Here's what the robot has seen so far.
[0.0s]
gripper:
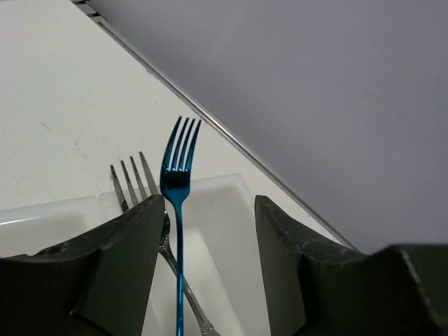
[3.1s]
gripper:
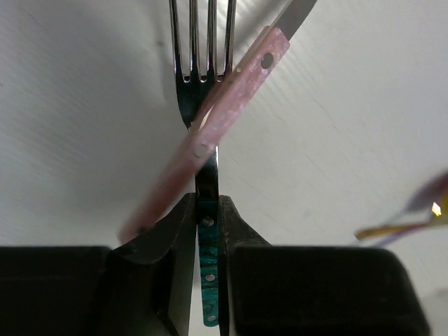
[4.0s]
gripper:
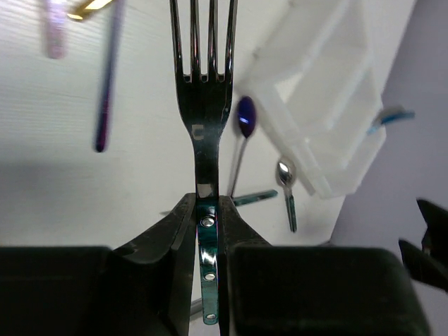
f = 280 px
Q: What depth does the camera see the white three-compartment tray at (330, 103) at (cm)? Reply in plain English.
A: It's roughly 39.1 cm from the lens.
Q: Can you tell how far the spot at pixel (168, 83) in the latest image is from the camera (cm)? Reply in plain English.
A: The depth is 28.7 cm.
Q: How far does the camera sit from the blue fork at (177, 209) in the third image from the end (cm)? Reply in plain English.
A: About 19.1 cm from the camera.
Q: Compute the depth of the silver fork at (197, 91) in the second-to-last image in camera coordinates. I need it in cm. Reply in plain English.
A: I'd say 11.6 cm.
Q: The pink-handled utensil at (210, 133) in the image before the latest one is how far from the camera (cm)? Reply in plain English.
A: Close to 11.8 cm.
